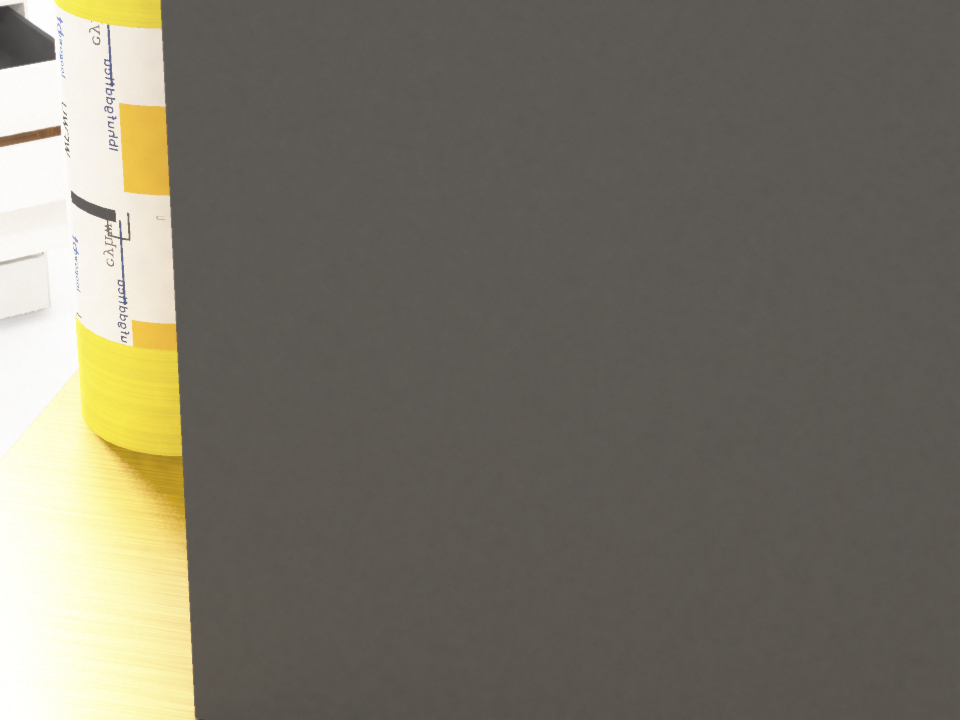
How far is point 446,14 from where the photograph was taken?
1.600ft

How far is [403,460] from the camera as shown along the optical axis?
0.54 m

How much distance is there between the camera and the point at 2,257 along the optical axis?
2.55 metres

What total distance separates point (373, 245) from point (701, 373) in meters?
0.08

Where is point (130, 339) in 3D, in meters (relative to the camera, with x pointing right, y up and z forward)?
(-0.115, 0.007, 0.708)

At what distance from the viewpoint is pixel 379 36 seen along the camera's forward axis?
0.49 metres

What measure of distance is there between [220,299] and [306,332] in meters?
0.02

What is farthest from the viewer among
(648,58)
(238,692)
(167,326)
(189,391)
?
(167,326)

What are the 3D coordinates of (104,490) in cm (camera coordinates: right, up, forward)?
(-12.3, -4.3, 70.4)

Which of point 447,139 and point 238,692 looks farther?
point 238,692

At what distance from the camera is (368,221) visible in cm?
51.5

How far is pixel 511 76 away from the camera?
1.611 ft

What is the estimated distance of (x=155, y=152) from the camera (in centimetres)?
67.5

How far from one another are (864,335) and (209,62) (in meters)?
0.17

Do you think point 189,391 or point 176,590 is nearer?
point 189,391

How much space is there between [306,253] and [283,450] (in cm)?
5.6

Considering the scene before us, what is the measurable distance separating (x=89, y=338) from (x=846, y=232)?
316 millimetres

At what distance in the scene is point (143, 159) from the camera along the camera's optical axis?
0.68 metres

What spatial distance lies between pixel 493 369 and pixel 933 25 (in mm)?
135

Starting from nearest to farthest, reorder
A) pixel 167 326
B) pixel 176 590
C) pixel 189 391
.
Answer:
pixel 189 391
pixel 176 590
pixel 167 326

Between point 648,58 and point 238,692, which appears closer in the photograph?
point 648,58

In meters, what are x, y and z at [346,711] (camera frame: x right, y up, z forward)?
(-0.036, -0.095, 0.583)

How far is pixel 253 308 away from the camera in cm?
53.3
